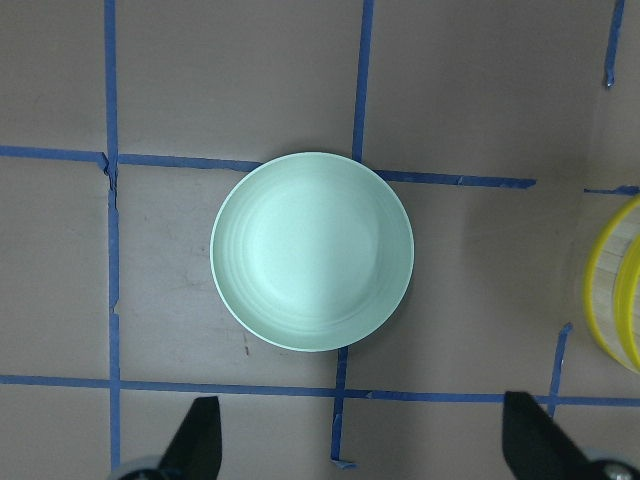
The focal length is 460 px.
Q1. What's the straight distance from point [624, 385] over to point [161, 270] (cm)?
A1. They're about 53 cm apart.

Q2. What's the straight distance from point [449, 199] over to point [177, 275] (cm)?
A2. They're about 29 cm apart.

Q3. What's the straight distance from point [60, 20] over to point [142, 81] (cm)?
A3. They're about 9 cm apart.

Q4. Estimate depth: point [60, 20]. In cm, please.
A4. It's roughly 43 cm from the lens.

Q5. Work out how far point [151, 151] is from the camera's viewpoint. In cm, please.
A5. About 46 cm.

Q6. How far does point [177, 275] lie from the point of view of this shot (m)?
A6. 0.48 m or so.

